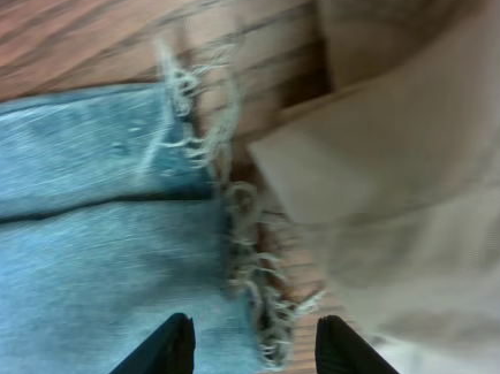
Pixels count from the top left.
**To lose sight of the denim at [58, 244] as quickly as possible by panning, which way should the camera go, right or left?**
Right

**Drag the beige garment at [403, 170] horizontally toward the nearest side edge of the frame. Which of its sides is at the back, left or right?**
Left

